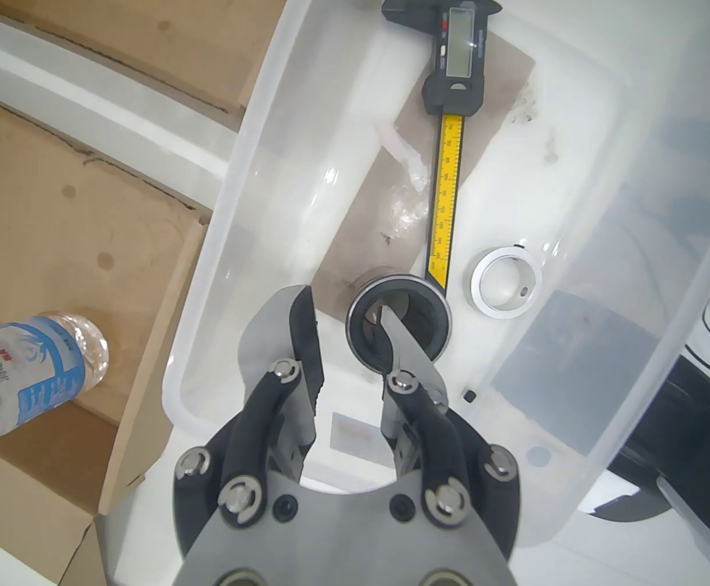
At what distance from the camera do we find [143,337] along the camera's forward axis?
0.205m

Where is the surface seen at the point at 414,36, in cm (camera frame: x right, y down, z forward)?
(3.8, -16.4, 18.1)

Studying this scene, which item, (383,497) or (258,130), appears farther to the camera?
(258,130)

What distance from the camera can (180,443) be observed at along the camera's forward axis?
0.219m

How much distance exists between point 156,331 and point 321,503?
0.129 metres

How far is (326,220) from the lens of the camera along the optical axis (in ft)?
0.641

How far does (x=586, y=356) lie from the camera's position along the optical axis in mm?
209

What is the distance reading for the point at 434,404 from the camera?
85 mm

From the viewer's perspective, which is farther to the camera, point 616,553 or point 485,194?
point 616,553

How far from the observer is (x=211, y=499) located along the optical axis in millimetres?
61

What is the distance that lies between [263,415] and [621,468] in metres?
0.925

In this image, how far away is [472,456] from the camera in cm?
7.4

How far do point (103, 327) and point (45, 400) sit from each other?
0.065 meters

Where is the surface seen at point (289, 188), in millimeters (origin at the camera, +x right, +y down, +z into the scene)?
(-45, -71, 193)

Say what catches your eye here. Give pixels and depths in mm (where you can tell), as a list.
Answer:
- silver collar [479, 288]: 196 mm
- black bearing [434, 317]
- caliper [451, 107]: 171 mm
- clear bin [256, 165]

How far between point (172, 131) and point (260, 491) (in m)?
0.230

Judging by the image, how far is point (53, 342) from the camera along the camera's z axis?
0.537ft

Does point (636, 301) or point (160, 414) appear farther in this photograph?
point (636, 301)
